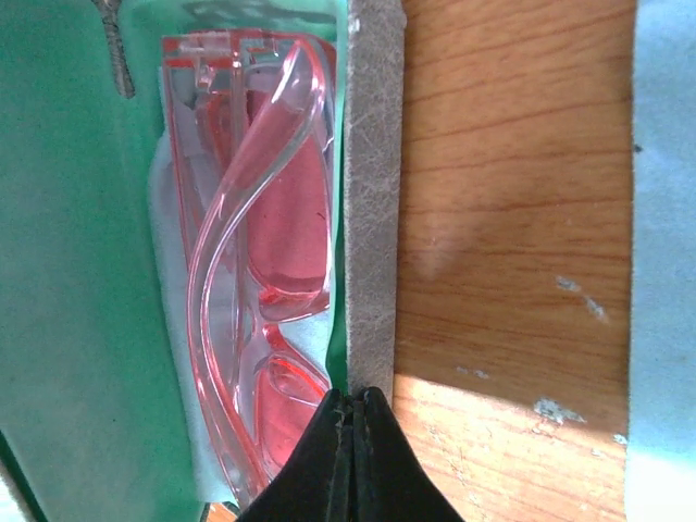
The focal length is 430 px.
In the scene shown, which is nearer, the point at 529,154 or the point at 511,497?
the point at 529,154

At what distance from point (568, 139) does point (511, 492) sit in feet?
0.257

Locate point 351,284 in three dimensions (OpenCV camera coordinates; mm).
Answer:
(1, 5, 83)

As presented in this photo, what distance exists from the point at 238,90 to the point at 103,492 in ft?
0.400

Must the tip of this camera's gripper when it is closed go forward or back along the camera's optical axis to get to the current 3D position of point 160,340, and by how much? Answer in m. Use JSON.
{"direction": "forward", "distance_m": 0.047}

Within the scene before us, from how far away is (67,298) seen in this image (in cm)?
11.3

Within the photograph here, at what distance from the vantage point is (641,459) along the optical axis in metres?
0.076

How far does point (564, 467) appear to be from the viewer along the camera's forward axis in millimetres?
86

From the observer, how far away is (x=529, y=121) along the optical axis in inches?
2.64

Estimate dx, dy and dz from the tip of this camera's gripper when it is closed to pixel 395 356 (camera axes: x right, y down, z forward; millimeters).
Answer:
(10, -9, 7)

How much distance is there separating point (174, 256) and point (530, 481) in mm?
115

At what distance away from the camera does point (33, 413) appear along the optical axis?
10.4 cm

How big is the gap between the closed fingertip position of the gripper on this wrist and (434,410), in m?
0.020

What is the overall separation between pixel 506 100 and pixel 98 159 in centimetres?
10.5

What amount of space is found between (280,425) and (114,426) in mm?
50

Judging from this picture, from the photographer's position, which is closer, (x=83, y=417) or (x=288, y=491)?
(x=288, y=491)

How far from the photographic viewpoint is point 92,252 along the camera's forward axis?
0.119 meters

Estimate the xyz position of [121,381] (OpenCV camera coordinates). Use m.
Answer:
(-0.070, 0.038, 0.130)

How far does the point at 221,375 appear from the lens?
0.137 meters

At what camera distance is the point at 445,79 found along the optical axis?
72mm

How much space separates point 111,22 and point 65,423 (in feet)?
0.346

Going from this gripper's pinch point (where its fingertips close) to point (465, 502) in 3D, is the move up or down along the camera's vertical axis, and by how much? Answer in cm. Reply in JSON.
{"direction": "down", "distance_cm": 2.9}

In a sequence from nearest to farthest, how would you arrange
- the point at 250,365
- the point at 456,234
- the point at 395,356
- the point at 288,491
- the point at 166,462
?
1. the point at 288,491
2. the point at 456,234
3. the point at 395,356
4. the point at 250,365
5. the point at 166,462

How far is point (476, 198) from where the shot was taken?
7.7cm

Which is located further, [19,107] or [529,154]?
[19,107]

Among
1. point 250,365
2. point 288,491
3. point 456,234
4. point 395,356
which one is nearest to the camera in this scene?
point 288,491

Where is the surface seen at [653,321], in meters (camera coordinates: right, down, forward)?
(0.048, 0.010, 0.067)
